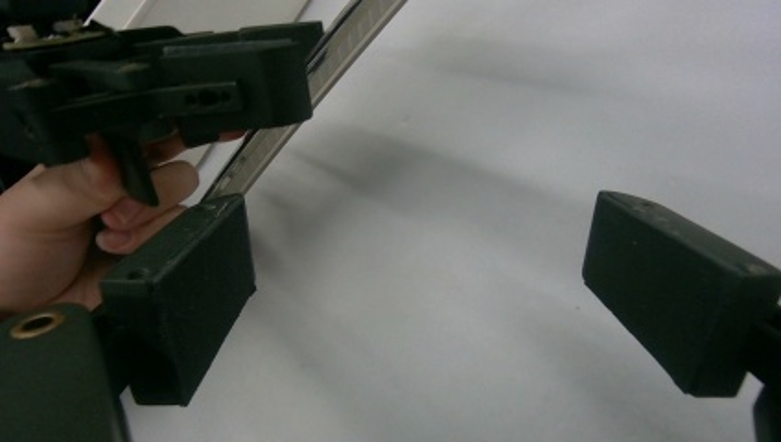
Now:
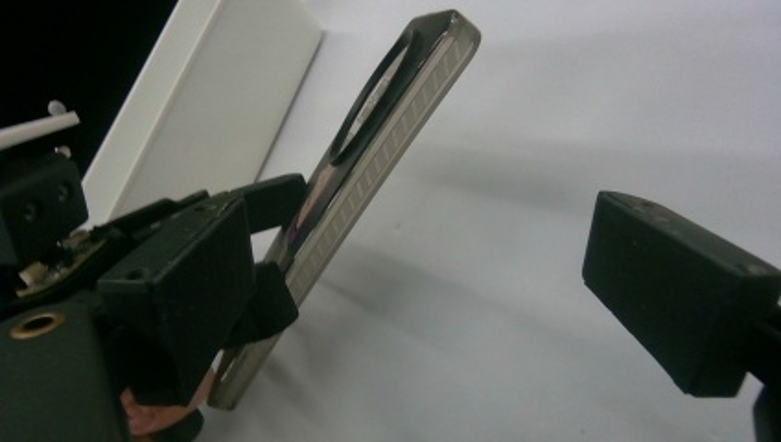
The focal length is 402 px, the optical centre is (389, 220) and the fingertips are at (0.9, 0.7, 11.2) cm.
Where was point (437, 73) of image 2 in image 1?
out of view
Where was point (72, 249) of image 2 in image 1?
[68, 32]
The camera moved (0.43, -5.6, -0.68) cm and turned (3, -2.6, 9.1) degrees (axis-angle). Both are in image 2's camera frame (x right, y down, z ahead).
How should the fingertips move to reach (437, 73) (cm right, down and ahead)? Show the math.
Match in image 1: out of view, so can't triangulate
Estimated depth ≈ 13.1 cm
Right of the camera = (x - centre x) · depth / focal length = (437 - 389) · 13.1 / 402 = 1.6 cm
Down from the camera = (y - centre y) · depth / focal length = (73 - 220) · 13.1 / 402 = -4.8 cm
From the fingertips = (right, down, depth) - fingertips = (1.6, -4.8, 13.1) - (0.9, 0.7, 11.2) = (0.7, -5.5, 1.9) cm
Would the fingertips close on that exact spot? no
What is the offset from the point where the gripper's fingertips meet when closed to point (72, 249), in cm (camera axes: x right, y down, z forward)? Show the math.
Match in image 1: (68, 32)
Lens distortion: small
Without the rotation = (68, 32) rotated by (-3, 2.6, -9.1) degrees = (80, 111)
Shift in y = 111 - 249 = -138 px
Pixels from centre = 111 - 220 = -109 px
Depth = (focal length · move down - pixels from centre · move ahead) / shift = (402 · (-5.6) - (-109) · (-0.68)) / (-138) = (-2251.2 - 74.12) / (-138) = -2325.32 / (-138) = 16.9 cm
Right of the camera ≈ -13.5 cm
Down from the camera ≈ 1.2 cm
From the fingertips = (right, down, depth) - fingertips = (-13.5, 1.2, 16.9) - (0.9, 0.7, 11.2) = (-14.4, 0.5, 5.7) cm
Would the fingertips close on that exact spot? no
